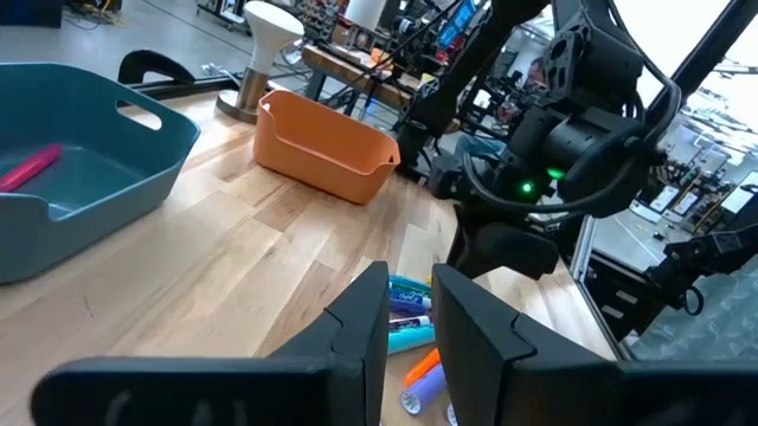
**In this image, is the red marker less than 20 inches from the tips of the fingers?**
Yes

